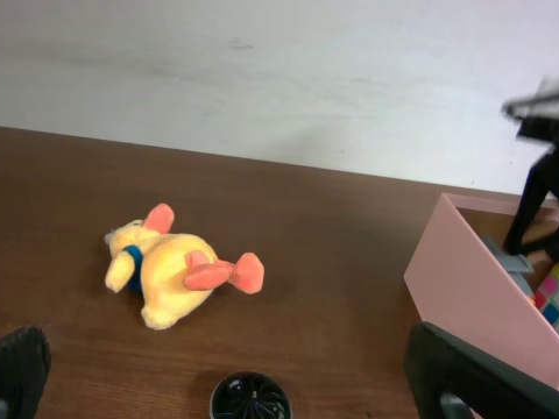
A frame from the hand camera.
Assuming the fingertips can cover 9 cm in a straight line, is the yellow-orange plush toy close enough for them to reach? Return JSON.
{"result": false}
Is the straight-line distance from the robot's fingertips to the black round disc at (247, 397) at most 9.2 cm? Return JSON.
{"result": false}
